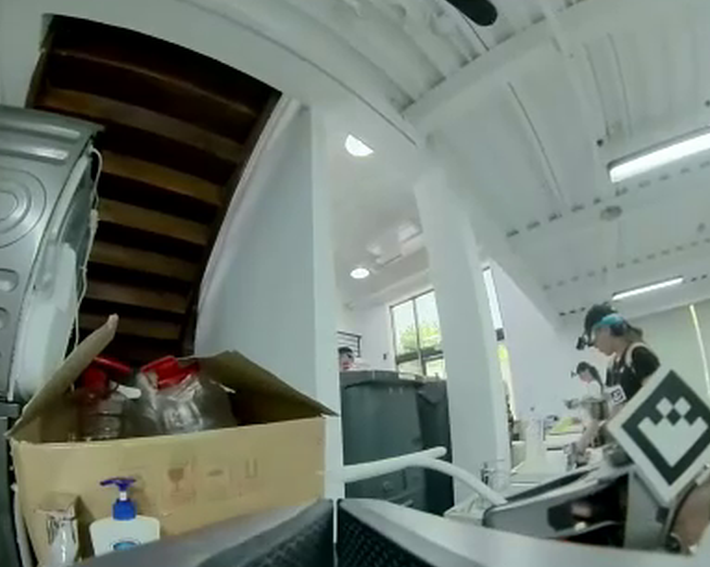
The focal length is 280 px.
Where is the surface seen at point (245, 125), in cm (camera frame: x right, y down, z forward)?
(-59.7, -94.0, 151.4)

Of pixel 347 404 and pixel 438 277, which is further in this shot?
pixel 438 277

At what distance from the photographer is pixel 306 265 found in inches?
40.16

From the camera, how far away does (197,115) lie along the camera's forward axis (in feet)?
4.561

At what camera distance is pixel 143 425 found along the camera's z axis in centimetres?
47.6

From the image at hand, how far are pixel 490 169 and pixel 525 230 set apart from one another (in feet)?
3.516

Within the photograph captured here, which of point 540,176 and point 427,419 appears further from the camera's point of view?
point 540,176

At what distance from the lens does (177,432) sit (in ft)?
1.654

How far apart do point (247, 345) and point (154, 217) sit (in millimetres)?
1061

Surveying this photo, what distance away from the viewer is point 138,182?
52.90 inches

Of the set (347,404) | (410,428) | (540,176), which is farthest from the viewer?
(540,176)

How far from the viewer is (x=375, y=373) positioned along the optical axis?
1.101m

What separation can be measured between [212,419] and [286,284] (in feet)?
2.053

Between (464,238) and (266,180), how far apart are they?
1.189 meters

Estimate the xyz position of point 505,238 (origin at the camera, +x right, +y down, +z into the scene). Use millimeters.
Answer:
(1654, -555, 3024)

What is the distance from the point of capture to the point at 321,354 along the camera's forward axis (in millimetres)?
855

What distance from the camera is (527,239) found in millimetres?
2906

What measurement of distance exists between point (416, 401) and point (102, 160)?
2135 millimetres

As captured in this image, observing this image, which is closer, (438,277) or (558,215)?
(438,277)

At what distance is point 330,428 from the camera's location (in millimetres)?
760

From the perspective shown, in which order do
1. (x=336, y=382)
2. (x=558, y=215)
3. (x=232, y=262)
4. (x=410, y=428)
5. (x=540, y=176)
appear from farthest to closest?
(x=558, y=215)
(x=540, y=176)
(x=232, y=262)
(x=410, y=428)
(x=336, y=382)

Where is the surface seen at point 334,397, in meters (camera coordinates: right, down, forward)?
(-0.061, 0.356, 0.822)

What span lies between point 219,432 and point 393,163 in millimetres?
1845
